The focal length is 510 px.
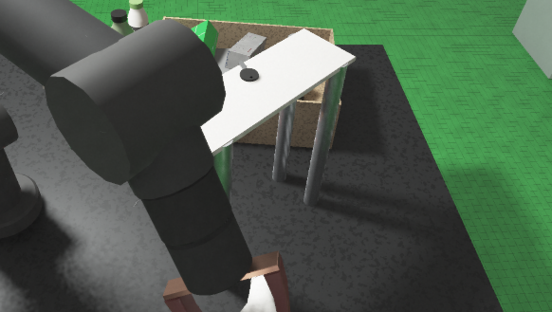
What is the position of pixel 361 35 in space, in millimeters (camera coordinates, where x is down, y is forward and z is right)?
(-598, 2497, 425)

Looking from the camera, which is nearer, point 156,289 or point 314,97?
point 156,289

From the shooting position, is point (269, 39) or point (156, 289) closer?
point (156, 289)

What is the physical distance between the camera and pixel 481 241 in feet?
5.561

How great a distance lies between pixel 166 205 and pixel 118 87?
103mm

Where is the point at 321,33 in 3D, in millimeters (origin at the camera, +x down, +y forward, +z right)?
(-277, 1134, 101)

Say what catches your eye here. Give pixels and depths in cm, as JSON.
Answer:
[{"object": "key", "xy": [248, 73], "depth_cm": 67.2}]

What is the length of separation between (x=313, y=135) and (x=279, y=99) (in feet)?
1.224

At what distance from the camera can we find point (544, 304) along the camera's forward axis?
1.553 metres

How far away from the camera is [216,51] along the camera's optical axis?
109.2 cm

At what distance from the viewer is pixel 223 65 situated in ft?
3.398

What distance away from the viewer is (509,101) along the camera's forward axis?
222.1 cm

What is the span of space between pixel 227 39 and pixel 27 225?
57.7cm

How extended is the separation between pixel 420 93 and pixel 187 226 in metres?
1.972

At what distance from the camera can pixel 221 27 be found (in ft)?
3.693

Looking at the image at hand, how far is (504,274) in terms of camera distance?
161.5 cm

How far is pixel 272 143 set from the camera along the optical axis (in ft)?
3.382

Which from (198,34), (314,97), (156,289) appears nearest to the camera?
(156,289)
